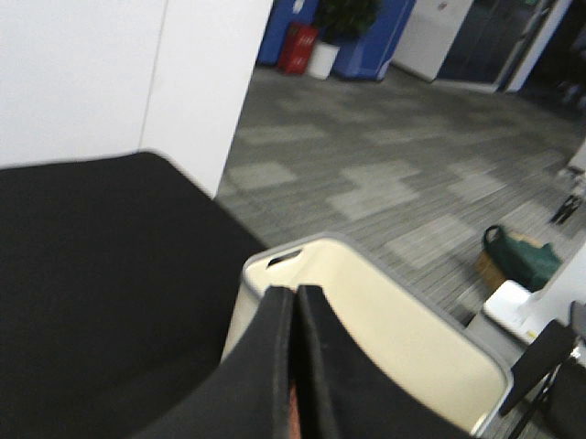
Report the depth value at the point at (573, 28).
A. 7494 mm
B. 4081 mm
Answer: A
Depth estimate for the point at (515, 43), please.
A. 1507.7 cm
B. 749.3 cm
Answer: B
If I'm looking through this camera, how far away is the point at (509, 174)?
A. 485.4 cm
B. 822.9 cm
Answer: A
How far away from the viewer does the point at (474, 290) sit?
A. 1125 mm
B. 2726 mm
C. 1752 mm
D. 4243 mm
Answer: B
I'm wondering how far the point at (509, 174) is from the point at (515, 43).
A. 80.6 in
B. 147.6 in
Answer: B
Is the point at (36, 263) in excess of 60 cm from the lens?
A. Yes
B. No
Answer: A
